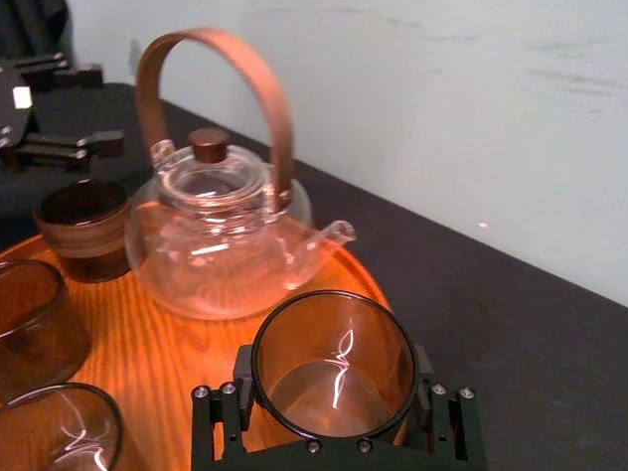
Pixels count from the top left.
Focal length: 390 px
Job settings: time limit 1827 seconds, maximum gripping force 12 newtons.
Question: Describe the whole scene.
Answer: A clear glass teapot with a curved handle sits on an orange wooden tray, along with several brownish see-through cups. A black gripper at the bottom of the view is around one of the cups, and part of another black mechanical device shows at the left. The tray rests on a dark surface next to a pale wall.

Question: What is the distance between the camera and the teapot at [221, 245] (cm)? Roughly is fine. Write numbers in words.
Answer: Twenty-six centimetres.

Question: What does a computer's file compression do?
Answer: It makes files take up less storage space by encoding their data more efficiently.

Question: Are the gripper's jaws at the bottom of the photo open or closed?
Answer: Open, around a glass cup

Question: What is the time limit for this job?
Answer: The time limit is 1827 seconds.

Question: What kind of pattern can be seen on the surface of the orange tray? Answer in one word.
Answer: Woodgrain

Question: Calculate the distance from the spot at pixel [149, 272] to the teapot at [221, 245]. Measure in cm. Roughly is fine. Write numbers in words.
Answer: Six centimetres.

